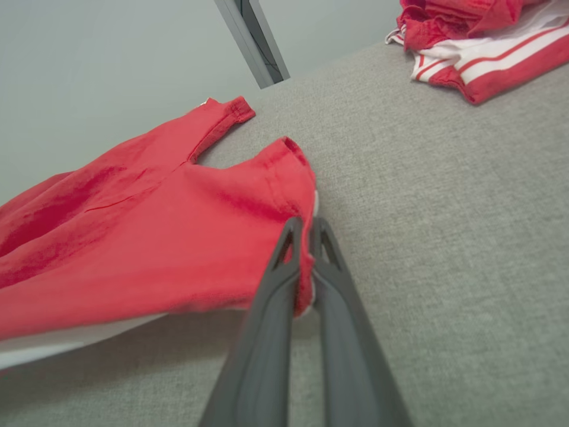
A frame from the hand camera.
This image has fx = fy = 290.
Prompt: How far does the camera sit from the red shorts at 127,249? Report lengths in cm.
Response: 18.8 cm or so.

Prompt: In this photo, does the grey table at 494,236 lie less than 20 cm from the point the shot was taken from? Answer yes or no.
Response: yes

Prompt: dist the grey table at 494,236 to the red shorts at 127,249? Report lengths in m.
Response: Roughly 0.204 m in a straight line.

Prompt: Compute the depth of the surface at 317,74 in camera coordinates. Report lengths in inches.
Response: The camera is 13.3 in from the surface at 317,74.

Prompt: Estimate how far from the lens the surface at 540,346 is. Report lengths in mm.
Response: Close to 87 mm.

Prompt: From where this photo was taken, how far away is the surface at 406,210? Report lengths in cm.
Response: That's 14.5 cm.

